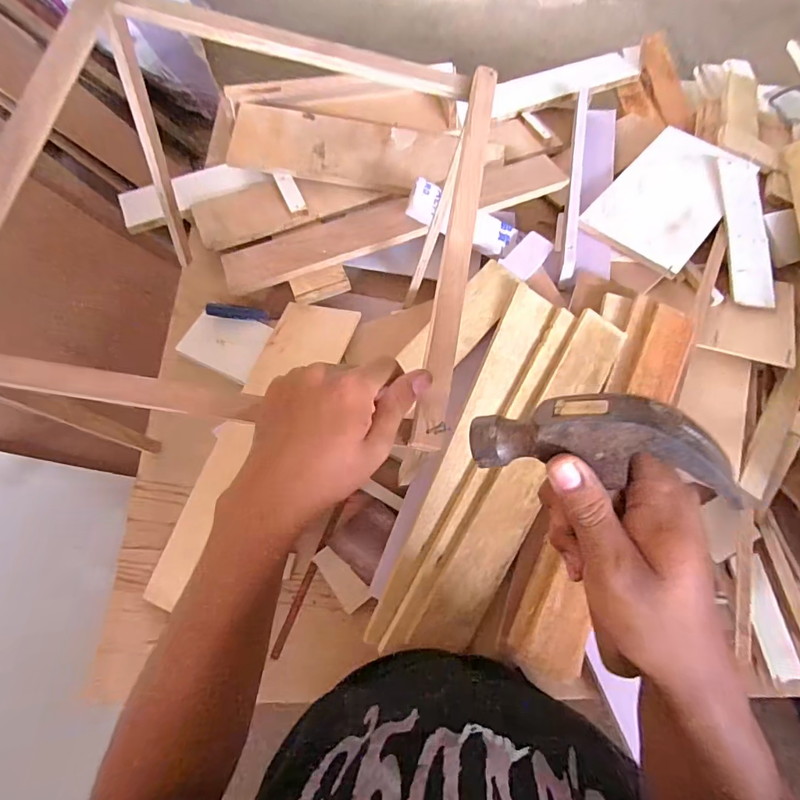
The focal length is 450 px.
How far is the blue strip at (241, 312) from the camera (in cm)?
80.4
